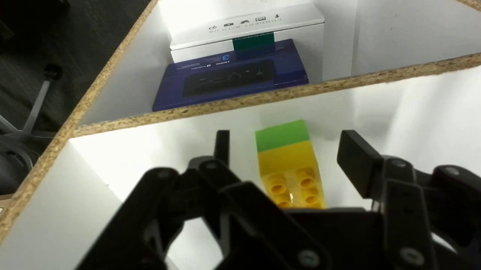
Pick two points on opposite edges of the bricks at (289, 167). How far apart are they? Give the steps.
Physical size ≈ 3.1 cm
Edges: (259, 174), (317, 162)
Apparent size = √((317 - 259)² + (174 - 162)²) = 59 px
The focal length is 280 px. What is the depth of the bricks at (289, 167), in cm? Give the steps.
Distance from the camera = focal length · physical size / apparent size = 280 · 3.1 / 59 = 14.7 cm
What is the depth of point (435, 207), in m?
0.115
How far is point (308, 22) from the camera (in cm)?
35.0
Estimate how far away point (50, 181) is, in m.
0.153
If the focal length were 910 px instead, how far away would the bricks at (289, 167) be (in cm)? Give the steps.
Distance from the camera = focal length · physical size / apparent size = 910 · 3.1 / 59 = 47.8 cm
